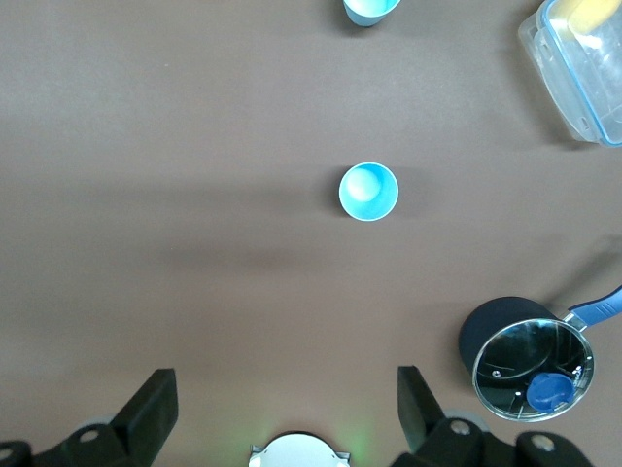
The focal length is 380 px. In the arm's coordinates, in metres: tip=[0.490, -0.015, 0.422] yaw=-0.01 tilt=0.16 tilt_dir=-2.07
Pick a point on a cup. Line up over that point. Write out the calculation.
Cup: at (367, 189)
Spot straight below the gripper: (324, 202)
Error right in the image ≈ 0.066 m
Error up in the image ≈ 0.024 m
Image right, in the arm's axes = (cos(yaw), sin(yaw)) = (cos(-0.01), sin(-0.01)) = (1.000, -0.010)
Image up, in the arm's axes = (-sin(yaw), cos(yaw)) = (0.010, 1.000)
Move = error right × image right + error up × image up = 0.066 × (1.000, -0.010) + 0.024 × (0.010, 1.000) = (0.066, 0.023) m
Goal = tip + move = (0.490, -0.015) + (0.066, 0.023) = (0.556, 0.008) m
Length of the move = √(0.066² + 0.023²) = 0.070 m
Lined up already (within 0.02 m)? 0.070 ≥ 0.02, so no
